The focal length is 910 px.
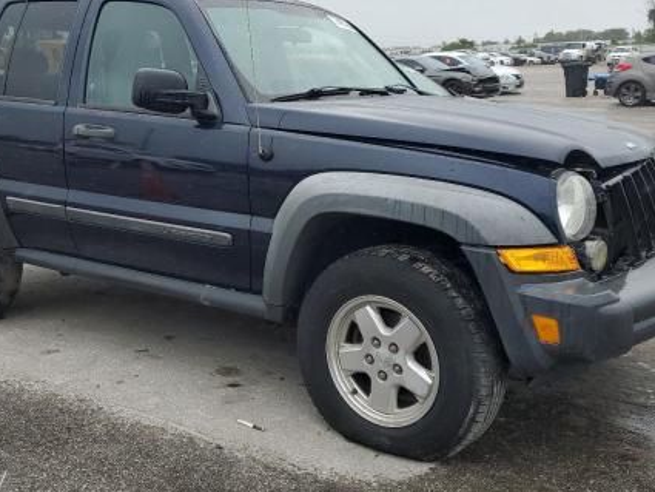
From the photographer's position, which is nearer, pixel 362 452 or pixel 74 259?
pixel 362 452

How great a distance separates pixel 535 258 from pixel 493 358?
40 centimetres

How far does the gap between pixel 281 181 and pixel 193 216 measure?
51 cm

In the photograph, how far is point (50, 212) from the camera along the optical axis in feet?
15.3

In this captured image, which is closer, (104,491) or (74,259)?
(104,491)

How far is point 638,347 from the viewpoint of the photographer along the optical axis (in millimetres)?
4928

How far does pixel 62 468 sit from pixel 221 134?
1.52 m

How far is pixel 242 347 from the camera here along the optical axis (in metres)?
4.96

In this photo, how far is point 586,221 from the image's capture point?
3.35m

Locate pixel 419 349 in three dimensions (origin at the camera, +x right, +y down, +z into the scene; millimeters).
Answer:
(357, 399, 3563)

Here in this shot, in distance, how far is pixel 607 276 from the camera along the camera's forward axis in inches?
134

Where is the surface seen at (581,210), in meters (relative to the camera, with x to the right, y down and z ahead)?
(0.92, -0.13, 3.34)

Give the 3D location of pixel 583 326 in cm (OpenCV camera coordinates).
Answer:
(88, 28, 320)

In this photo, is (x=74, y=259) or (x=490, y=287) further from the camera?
(x=74, y=259)

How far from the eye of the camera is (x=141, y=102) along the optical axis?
3.87 metres

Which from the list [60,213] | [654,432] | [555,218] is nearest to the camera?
[555,218]

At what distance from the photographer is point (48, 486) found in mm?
3354

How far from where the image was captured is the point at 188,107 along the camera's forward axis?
3.96 metres

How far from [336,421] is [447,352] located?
0.64 m

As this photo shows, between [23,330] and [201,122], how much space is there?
79.0 inches

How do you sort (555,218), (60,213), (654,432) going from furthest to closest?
1. (60,213)
2. (654,432)
3. (555,218)

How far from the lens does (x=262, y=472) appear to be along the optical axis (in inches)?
138

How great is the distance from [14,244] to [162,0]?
1.65m
